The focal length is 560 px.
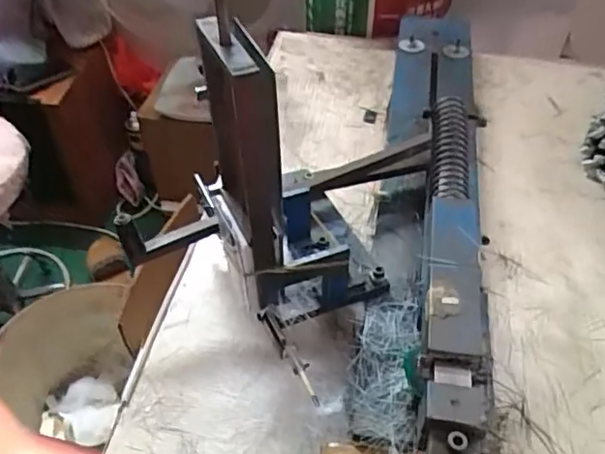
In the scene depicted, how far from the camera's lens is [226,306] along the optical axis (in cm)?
52.1

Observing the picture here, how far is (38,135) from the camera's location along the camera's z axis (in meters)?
1.34

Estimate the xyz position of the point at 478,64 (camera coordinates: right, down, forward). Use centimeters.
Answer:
(25.7, -23.2, 83.5)

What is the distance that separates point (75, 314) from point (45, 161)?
0.48 metres

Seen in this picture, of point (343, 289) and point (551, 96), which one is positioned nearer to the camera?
point (343, 289)

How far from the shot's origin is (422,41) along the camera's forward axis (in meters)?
0.80

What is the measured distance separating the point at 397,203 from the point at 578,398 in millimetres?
244

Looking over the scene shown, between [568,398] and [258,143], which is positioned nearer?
[258,143]

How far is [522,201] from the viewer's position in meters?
0.63

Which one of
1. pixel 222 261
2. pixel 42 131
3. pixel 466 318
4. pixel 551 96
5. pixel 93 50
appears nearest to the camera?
pixel 466 318

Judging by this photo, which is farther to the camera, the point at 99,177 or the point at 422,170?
the point at 99,177

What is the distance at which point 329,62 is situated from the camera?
853 mm

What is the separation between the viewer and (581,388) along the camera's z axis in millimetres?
455

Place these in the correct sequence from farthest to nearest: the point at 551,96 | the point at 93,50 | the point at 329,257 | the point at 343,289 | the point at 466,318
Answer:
1. the point at 93,50
2. the point at 551,96
3. the point at 343,289
4. the point at 329,257
5. the point at 466,318

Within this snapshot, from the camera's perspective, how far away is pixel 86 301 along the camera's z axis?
3.429ft

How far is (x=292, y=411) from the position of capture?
1.408 ft

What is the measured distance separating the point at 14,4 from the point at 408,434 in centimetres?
148.1

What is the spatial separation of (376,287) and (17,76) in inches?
46.94

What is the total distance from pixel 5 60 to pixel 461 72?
42.24 inches

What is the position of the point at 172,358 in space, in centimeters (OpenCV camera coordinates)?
(-11.2, 11.6, 48.1)

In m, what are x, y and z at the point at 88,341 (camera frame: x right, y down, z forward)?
(-0.407, 0.222, 1.064)

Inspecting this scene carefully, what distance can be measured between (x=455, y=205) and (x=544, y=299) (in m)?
0.20

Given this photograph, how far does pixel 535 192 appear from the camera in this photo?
644 millimetres
